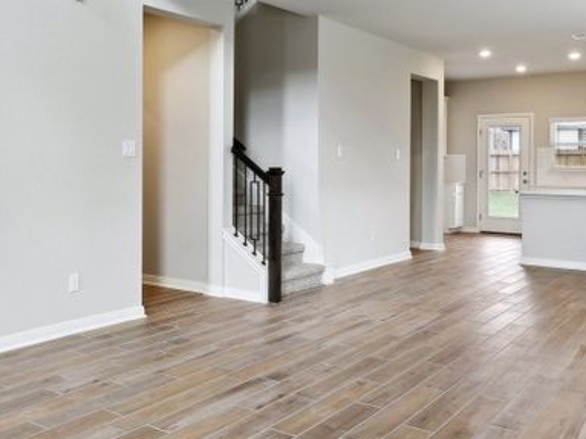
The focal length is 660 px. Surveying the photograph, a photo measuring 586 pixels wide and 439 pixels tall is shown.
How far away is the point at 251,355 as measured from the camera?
4.16 meters

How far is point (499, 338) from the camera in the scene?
4773mm

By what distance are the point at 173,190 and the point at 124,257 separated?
4.19 feet

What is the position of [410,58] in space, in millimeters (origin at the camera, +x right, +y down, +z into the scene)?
(1466, -2064, 8428)

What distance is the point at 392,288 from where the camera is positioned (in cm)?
649

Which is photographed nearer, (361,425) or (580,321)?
(361,425)

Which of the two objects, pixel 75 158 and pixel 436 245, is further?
pixel 436 245

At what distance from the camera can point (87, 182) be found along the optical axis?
4545mm

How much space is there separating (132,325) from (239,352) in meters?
1.04

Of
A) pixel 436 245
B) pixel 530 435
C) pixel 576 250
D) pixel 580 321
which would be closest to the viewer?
pixel 530 435

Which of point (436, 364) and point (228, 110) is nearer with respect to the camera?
point (436, 364)

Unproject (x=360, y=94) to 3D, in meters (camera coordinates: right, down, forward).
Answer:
(0.72, -1.40, 7.29)

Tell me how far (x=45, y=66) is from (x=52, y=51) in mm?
125

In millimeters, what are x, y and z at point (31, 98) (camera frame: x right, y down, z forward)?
(-1707, -789, 4070)

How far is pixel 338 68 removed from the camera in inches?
270

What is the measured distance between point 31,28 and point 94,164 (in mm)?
1045

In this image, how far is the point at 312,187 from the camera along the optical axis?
659cm

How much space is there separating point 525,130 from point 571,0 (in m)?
5.78

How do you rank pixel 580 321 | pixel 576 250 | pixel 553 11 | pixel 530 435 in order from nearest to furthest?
1. pixel 530 435
2. pixel 580 321
3. pixel 553 11
4. pixel 576 250

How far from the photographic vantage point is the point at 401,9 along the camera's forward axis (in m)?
6.22

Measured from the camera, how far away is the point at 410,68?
844cm

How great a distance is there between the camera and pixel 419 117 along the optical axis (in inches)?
384

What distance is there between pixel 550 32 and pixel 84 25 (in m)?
5.26
